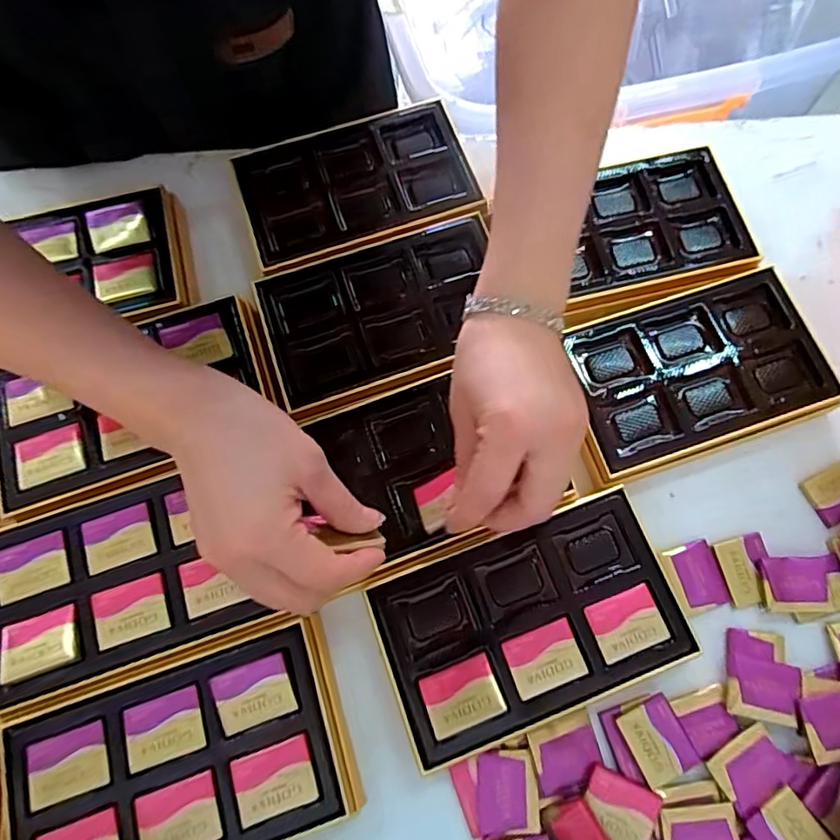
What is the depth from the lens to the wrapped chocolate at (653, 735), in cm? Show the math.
Opposite edges: (636, 705), (678, 781)
Physical size parallel to the image plane ≈ 4.8 cm
Size in the image = √((678 - 636)² + (781 - 705)²) = 87 px
Focal length ≈ 580 px
Distance = focal length × physical size / size in the image = 580 × 4.8 / 87 = 32.0 cm
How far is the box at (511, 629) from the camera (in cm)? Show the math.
Opposite edges: (392, 684), (660, 565)
Physical size parallel to the image plane ≈ 16.5 cm
Size in the image = √((660 - 392)² + (684 - 565)²) = 293 px
Distance = focal length × physical size / size in the image = 580 × 16.5 / 293 = 32.7 cm
